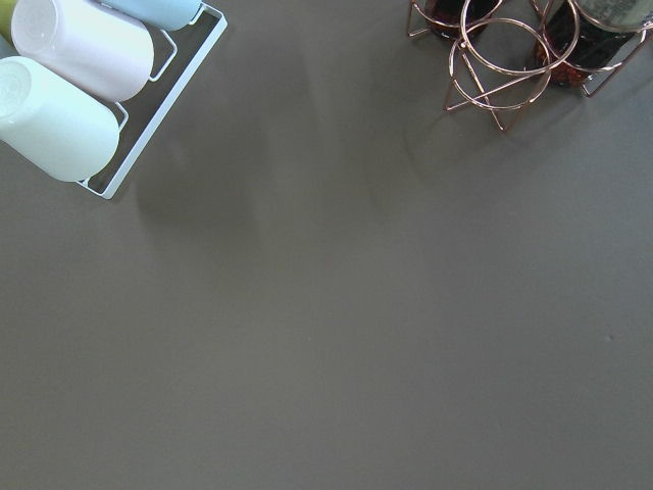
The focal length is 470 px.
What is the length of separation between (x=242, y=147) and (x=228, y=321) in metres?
0.17

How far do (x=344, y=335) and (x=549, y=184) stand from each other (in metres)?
0.24

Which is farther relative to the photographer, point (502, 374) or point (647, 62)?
point (647, 62)

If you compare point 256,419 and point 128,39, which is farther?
point 256,419

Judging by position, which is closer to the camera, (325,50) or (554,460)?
(554,460)

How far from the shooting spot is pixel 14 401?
17.90 inches

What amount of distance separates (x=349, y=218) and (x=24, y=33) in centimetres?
30.0

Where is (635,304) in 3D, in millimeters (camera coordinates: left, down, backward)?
(-272, 50, -418)

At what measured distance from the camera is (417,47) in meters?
0.48

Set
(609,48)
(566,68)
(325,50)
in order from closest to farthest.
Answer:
(609,48) < (566,68) < (325,50)

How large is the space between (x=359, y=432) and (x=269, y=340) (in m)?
0.12

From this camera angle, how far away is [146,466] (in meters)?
0.43

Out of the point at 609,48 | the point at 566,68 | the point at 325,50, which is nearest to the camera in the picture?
the point at 609,48

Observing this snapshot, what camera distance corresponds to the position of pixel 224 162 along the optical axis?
1.569ft

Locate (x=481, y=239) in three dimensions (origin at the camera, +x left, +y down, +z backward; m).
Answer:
(-0.143, -0.008, -0.441)

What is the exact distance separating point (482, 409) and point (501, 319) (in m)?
0.08

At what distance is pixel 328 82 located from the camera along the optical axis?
48.3 cm

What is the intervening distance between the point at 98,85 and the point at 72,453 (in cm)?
33.4

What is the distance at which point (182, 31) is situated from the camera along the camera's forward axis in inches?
19.91

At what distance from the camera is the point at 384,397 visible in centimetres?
42.4

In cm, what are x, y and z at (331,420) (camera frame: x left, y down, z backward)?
(-0.4, 15.4, -42.5)

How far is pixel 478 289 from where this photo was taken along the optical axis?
0.43 m

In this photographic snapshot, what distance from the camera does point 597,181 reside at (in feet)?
1.44
